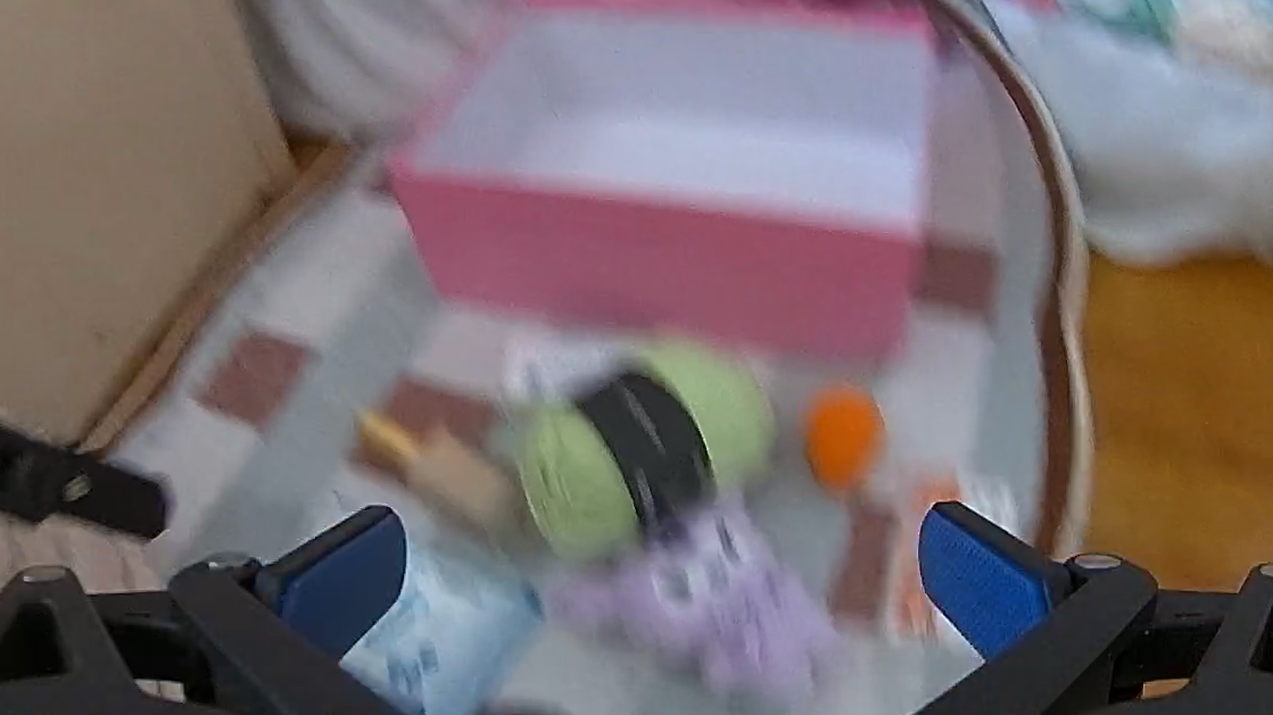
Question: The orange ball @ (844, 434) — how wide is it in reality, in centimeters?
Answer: It's about 3.9 cm across.

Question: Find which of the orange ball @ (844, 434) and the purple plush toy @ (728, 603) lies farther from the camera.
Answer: The orange ball is more distant.

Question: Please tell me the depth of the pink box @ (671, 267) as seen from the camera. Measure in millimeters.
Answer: Somewhere near 431 mm.

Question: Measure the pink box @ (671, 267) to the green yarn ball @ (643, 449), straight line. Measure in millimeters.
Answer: Straight line: 120 mm.

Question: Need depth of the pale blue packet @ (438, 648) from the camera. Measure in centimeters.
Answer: That's 34.8 cm.

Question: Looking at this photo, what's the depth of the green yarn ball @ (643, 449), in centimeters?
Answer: Roughly 34.2 cm from the viewpoint.

